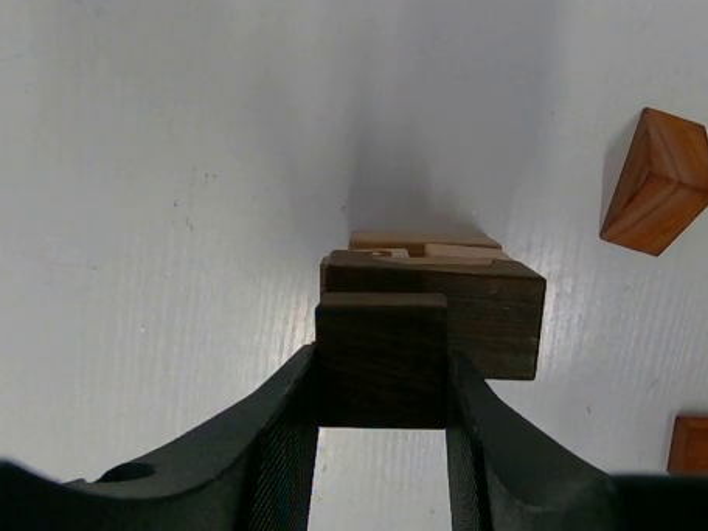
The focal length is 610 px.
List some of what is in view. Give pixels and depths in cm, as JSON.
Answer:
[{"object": "small dark block", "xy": [382, 350], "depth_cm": 14.0}]

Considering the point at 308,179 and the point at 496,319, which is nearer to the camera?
the point at 496,319

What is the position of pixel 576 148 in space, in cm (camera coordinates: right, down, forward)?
(9.6, -5.0, 25.4)

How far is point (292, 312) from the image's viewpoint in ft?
0.887

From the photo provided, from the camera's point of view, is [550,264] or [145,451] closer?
[550,264]

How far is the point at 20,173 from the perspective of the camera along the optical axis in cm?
26.5

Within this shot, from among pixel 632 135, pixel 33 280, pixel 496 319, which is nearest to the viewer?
pixel 496 319

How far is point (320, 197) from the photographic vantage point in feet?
0.858

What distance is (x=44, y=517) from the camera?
43 mm

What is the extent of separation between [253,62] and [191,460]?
0.673 ft

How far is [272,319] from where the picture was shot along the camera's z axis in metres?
0.271

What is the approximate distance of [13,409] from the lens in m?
0.283

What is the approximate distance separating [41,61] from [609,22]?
0.232m

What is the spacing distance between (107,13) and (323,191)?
0.361ft

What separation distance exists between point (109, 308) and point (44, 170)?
63mm

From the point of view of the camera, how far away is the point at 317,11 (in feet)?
0.818

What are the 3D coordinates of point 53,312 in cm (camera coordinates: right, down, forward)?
(-13.0, 2.1, 27.4)

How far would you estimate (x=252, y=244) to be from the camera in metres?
0.266
